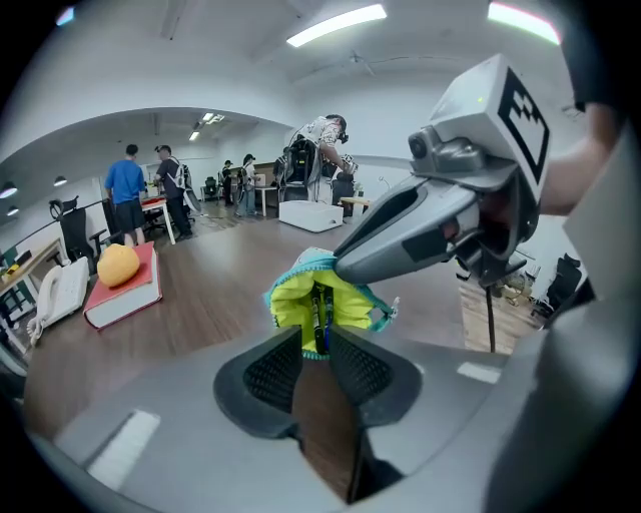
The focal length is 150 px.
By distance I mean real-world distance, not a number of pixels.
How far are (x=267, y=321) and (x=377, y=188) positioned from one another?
2.942 metres

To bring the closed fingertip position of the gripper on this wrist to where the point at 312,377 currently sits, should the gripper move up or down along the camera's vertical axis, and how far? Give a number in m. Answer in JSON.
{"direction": "down", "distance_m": 0.092}

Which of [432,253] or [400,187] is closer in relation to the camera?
[432,253]

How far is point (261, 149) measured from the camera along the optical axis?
12.284 ft

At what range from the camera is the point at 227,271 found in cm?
33.1

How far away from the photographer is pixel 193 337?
17.1 cm

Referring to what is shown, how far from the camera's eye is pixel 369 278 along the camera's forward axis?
3.84 inches

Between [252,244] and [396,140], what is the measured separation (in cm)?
295.1

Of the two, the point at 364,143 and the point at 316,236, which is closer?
the point at 316,236

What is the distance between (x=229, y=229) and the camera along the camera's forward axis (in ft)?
1.947

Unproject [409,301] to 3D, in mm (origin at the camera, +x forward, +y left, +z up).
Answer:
(275, -188, -95)

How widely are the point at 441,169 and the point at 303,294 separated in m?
0.141

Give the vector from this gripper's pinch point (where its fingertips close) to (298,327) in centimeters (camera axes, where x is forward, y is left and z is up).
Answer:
(-0.5, 2.2, -0.1)

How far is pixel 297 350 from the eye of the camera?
0.099m

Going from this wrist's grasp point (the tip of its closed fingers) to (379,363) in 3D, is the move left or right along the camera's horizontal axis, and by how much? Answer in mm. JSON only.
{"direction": "right", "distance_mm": 22}

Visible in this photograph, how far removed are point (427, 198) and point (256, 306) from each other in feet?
0.893

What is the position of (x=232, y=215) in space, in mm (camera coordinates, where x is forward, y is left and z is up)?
(3848, 2364, 1087)

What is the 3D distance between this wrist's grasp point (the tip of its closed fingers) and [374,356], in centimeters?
5.0

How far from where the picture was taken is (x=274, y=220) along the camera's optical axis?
0.741m

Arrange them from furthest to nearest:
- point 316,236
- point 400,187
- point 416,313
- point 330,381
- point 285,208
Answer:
1. point 285,208
2. point 316,236
3. point 416,313
4. point 330,381
5. point 400,187

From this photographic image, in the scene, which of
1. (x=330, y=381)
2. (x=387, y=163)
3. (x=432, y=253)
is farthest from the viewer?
(x=387, y=163)

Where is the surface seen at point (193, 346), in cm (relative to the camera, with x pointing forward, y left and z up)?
(15.8, 17.5, -13.0)

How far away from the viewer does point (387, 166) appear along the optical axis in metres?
2.324

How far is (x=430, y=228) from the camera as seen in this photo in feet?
0.230

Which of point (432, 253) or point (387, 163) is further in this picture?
point (387, 163)

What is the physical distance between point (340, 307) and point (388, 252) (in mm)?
75

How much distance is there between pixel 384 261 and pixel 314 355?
0.103 meters
